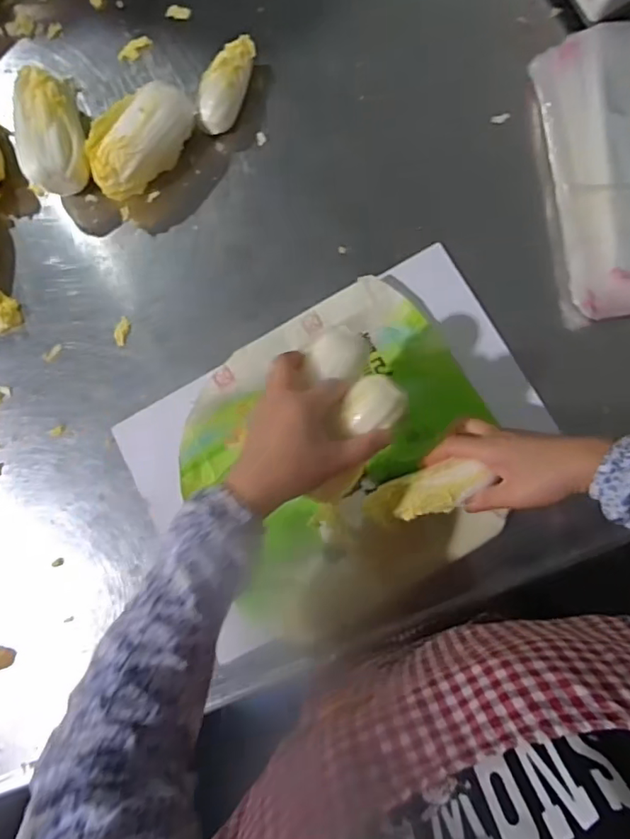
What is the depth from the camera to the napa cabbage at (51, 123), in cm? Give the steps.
Edge pixels: (40, 67), (57, 195)
True size across the line of sight ≈ 15.7 cm
Size in the image = √((57 - 40)² + (195 - 67)²) = 129 px
Focal length ≈ 550 px
Depth = focal length × true size / size in the image = 550 × 15.7 / 129 = 66.9 cm
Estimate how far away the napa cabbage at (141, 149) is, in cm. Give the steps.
Edge pixels: (93, 180), (189, 98)
True size across the line of sight ≈ 15.1 cm
Size in the image = √((189 - 93)² + (180 - 98)²) = 126 px
Depth = focal length × true size / size in the image = 550 × 15.1 / 126 = 65.9 cm
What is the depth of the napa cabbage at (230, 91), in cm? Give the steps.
Edge pixels: (241, 34), (211, 135)
True size across the line of sight ≈ 12.9 cm
Size in the image = √((241 - 211)² + (135 - 34)²) = 105 px
Depth = focal length × true size / size in the image = 550 × 12.9 / 105 = 67.6 cm
